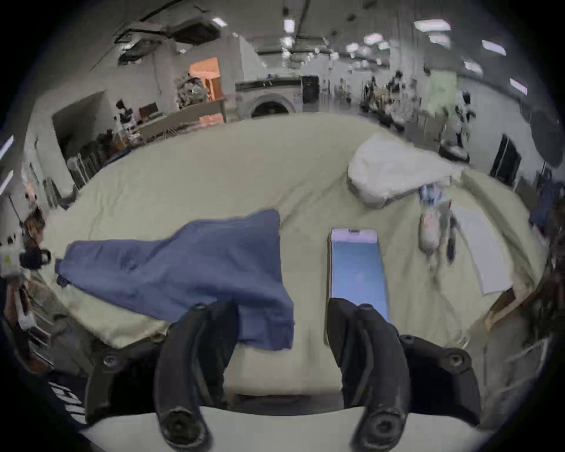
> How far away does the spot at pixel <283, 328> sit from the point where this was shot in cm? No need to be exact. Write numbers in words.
Thirteen centimetres
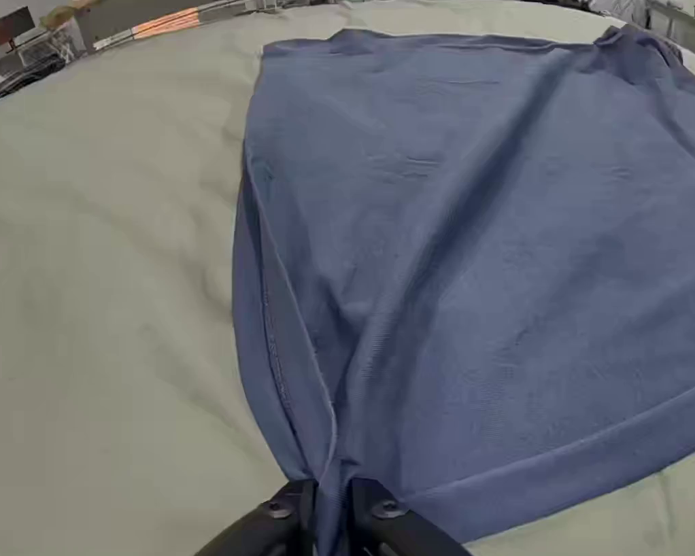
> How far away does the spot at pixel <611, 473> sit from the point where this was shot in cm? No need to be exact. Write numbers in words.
Twelve centimetres
